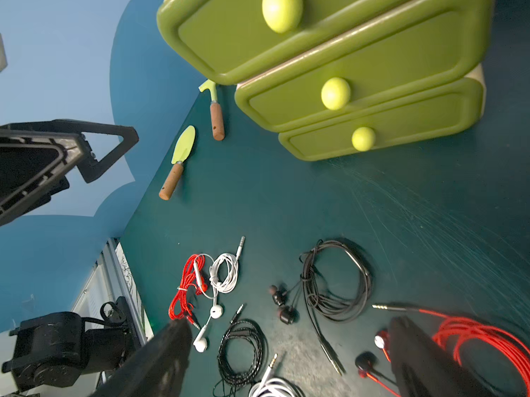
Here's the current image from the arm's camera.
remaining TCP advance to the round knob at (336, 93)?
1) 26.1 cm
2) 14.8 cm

2)

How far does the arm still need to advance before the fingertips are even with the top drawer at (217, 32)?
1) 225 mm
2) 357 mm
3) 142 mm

3)

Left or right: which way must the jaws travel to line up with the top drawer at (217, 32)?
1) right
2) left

2)

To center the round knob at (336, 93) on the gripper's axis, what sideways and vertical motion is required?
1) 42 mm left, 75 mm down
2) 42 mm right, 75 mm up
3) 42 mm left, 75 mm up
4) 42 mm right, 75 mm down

2)

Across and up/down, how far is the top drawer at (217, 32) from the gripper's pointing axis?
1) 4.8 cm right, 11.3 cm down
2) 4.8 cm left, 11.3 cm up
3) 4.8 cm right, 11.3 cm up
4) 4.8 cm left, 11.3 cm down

2)

